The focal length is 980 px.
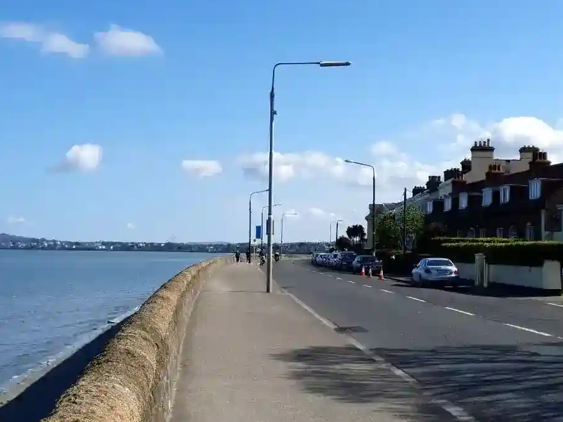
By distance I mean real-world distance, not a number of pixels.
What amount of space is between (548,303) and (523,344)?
586 inches

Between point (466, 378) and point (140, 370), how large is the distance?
6.91 m

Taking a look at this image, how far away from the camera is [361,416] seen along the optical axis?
35.4ft

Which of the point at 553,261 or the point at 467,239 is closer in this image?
the point at 553,261

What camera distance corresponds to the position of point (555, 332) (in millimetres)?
20910

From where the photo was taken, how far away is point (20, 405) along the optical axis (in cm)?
1791

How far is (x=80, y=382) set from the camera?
23.6ft

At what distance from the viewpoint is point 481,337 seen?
1957 cm

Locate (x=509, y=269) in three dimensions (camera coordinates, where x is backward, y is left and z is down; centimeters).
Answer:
(-4367, -1020, 261)

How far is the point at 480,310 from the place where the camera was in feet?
91.7

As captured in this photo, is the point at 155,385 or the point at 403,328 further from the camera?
the point at 403,328

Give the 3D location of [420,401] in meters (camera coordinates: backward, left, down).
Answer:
(-11.87, -1.68, 2.30)

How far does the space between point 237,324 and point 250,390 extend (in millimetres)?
10211

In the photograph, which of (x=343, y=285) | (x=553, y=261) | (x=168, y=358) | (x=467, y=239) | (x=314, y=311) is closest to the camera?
(x=168, y=358)

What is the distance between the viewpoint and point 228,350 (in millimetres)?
17233

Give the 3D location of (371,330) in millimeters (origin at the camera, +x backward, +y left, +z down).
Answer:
(-21621, -1988, 2643)

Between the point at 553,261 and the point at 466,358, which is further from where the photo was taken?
the point at 553,261

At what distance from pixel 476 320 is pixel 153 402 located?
682 inches

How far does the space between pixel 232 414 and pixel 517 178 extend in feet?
208

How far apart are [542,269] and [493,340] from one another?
67.1ft

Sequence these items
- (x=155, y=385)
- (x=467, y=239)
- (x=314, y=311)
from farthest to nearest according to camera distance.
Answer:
(x=467, y=239) → (x=314, y=311) → (x=155, y=385)

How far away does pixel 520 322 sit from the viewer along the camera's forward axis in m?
23.8

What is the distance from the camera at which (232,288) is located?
4095cm
